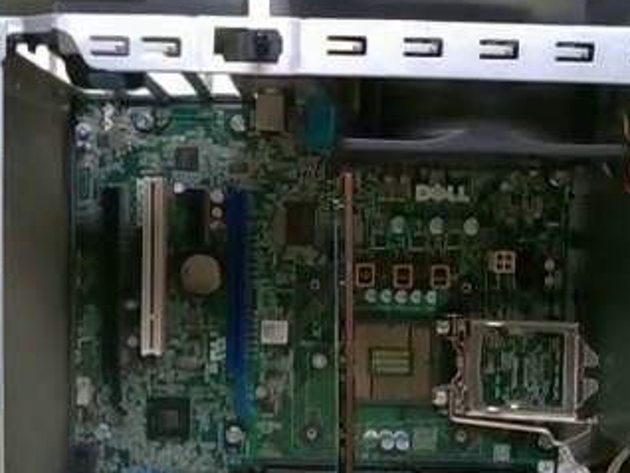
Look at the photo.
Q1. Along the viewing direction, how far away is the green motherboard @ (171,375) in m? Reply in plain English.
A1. Roughly 0.385 meters from the viewpoint.

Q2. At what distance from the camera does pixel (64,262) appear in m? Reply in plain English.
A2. That's 0.381 meters.

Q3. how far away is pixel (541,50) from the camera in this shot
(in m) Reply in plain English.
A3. Approximately 0.230 meters.

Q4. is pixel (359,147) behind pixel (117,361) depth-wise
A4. no

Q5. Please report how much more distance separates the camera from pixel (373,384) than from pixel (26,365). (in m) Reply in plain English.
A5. My estimate is 0.058 meters.

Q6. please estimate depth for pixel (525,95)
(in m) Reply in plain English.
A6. 0.247 meters, roughly.

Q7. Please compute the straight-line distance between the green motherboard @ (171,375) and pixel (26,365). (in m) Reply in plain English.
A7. ~0.078 meters

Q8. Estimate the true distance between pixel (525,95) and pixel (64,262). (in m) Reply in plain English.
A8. It comes to 0.238 meters.

